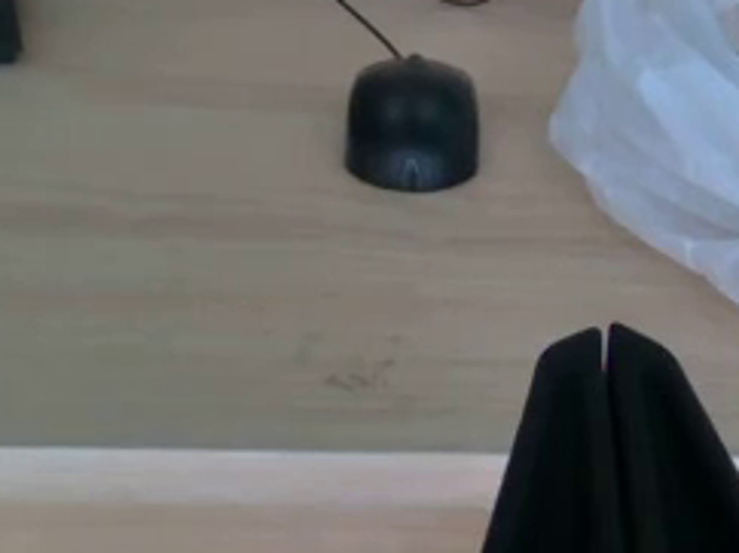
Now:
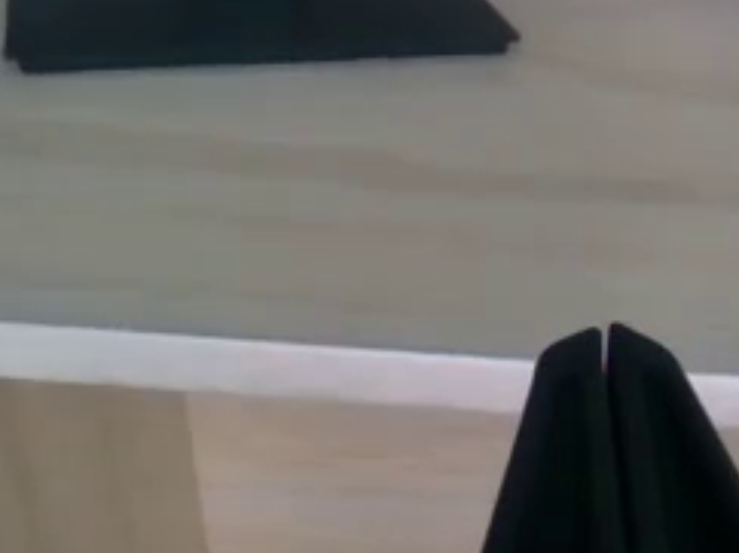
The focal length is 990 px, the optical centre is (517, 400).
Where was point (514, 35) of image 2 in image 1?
[20, 42]
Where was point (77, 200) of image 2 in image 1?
out of view
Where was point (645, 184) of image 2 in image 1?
[51, 211]
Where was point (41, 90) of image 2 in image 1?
out of view
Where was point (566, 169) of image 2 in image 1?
out of view
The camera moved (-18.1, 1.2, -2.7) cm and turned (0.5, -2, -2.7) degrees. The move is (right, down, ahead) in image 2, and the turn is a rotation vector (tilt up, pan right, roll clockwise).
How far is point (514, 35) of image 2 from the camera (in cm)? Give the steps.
Match in image 1: (20, 42)
Lens distortion: small
Without the rotation = (20, 42) rotated by (-0.5, 2, 2.7) degrees = (81, 36)
Disparity in x = 81 − 514 = -433 px
Pixels from centre = 81 − 517 = -436 px
Depth = (focal length × move right − pixels from centre × move ahead) ÷ disparity = (990 × (-18.1) − (-436) × (-2.7)) ÷ (-433) = (-17919 − 1177.2) ÷ (-433) = -19096.2 ÷ (-433) = 44.1 cm
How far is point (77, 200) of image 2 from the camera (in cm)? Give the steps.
Match in image 1: out of view, so can't triangulate
Estimated depth ≈ 30.9 cm
